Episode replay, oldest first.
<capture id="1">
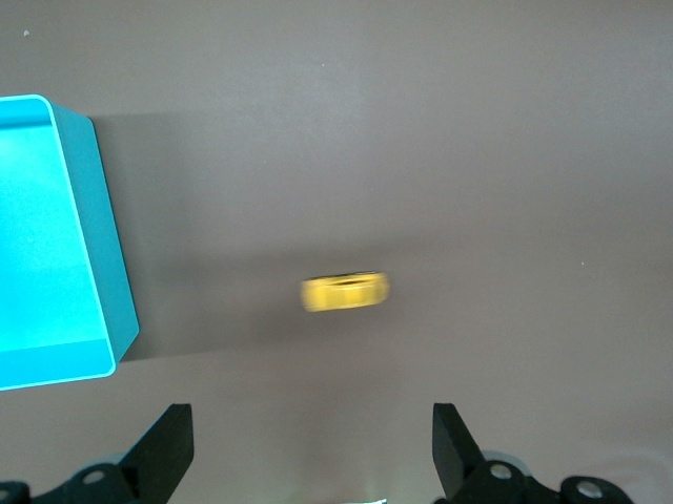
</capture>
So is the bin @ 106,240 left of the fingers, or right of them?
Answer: left
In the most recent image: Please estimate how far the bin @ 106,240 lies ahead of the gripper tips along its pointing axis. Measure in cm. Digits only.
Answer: 33.4
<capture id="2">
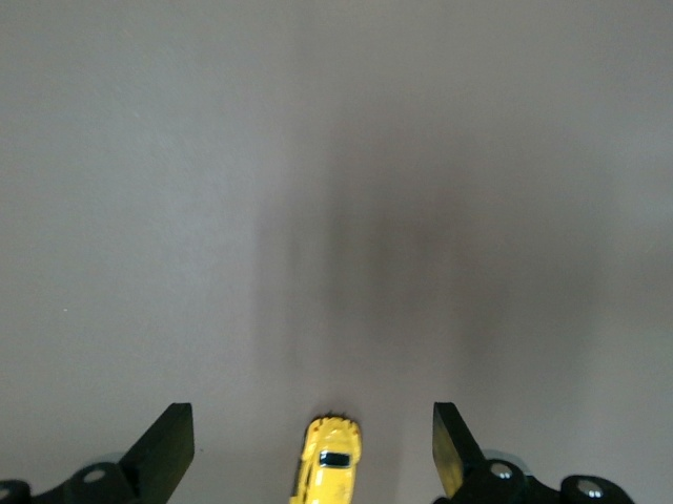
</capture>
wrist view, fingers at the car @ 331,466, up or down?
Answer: down
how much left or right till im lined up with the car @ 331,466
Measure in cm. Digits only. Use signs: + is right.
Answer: +0.4
